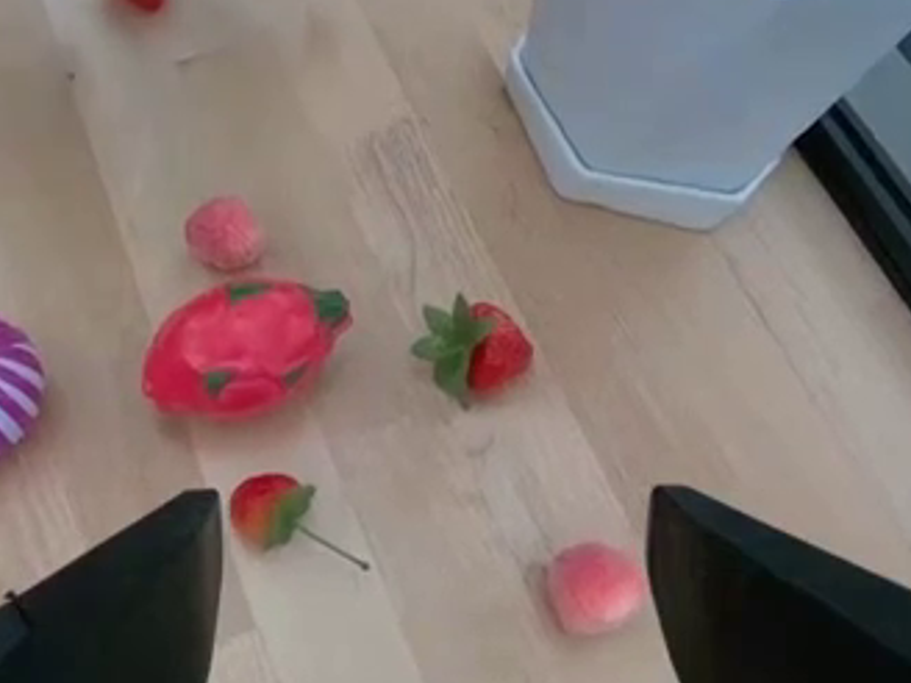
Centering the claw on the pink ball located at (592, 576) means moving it 7.2 cm right and 11.5 cm down.
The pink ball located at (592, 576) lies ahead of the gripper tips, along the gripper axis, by 16.4 cm.
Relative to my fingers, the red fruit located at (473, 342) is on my right.
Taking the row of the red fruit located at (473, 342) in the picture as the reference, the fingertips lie below it.
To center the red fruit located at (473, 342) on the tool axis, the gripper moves 3.6 cm right and 5.0 cm down.
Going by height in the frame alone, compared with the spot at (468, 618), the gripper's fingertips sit higher.
